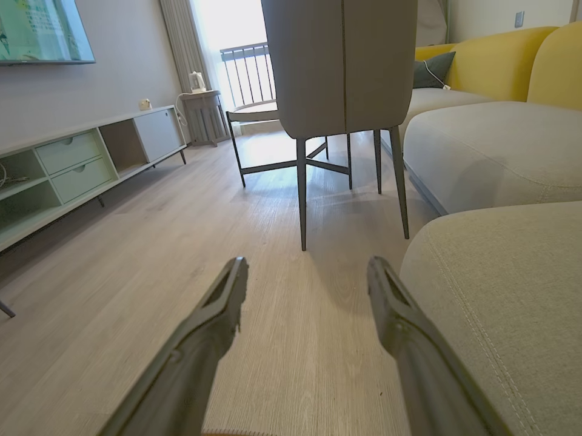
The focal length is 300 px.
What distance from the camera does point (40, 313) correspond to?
106.3cm

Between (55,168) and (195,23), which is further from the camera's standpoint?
(195,23)

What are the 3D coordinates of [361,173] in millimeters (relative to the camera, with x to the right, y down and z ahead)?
(421, -266, 1763)

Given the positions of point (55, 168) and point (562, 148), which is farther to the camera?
point (55, 168)

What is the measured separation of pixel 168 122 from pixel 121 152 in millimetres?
496

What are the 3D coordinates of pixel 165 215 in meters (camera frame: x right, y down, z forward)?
(-0.694, -0.012, 1.697)

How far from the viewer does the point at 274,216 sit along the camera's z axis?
144.4 cm

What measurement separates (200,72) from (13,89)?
2.081 m

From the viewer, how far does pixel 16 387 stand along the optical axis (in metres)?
0.780

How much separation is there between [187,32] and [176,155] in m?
1.412

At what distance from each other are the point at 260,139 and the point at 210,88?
950 millimetres

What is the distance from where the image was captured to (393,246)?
1042 millimetres

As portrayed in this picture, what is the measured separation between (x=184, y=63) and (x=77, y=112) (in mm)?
1710

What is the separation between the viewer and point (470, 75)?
73.40 inches

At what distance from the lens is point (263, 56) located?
11.408 ft

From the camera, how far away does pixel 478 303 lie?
0.326 m

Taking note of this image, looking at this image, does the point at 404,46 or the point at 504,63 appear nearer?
the point at 404,46

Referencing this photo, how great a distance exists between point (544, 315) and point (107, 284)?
4.270 feet

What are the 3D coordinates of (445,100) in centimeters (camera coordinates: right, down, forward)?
(82.9, -63.1, 155.9)

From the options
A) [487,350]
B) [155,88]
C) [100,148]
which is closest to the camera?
[487,350]

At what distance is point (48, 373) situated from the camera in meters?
0.809

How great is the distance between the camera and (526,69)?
1.402 meters

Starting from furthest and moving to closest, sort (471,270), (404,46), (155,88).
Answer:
1. (155,88)
2. (404,46)
3. (471,270)
